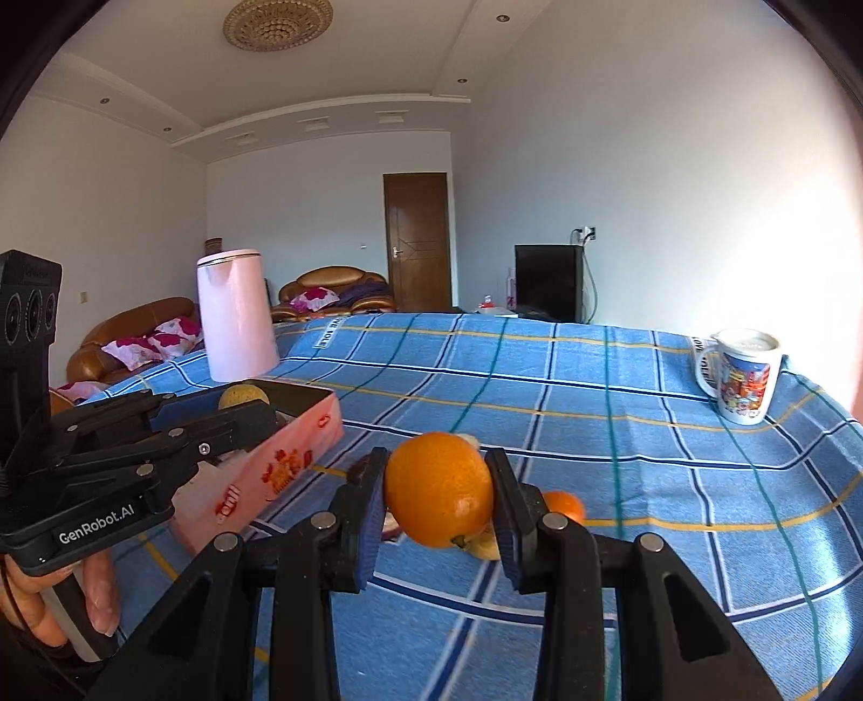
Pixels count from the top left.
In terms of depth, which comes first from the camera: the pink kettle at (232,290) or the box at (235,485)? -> the box
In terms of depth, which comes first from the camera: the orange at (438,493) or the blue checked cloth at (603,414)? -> the orange
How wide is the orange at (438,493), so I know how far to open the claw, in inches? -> 1.3 in
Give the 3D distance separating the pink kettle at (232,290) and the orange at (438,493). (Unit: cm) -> 51.3 cm
